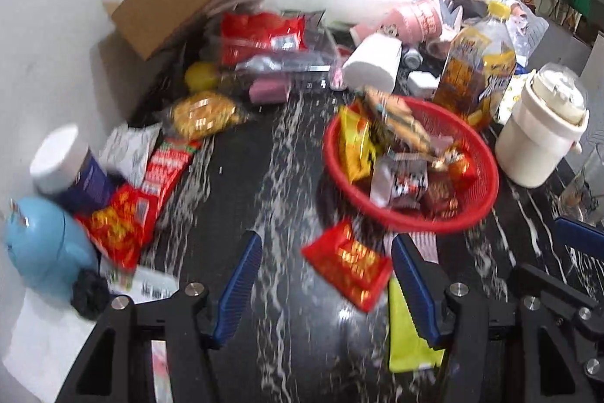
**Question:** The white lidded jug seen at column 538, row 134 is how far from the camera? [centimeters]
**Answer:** Estimated at 23.1 cm.

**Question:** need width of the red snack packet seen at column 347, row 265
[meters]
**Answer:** About 0.044 m.

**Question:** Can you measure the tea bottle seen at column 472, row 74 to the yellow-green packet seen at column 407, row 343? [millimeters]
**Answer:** My estimate is 297 mm.

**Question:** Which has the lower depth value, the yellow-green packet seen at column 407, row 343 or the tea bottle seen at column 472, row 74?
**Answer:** Looks like the yellow-green packet.

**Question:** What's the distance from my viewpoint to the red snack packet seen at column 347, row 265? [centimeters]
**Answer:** Depth: 20.3 cm.

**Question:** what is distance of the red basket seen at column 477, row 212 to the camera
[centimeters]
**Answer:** The red basket seen at column 477, row 212 sits about 19.8 cm away.

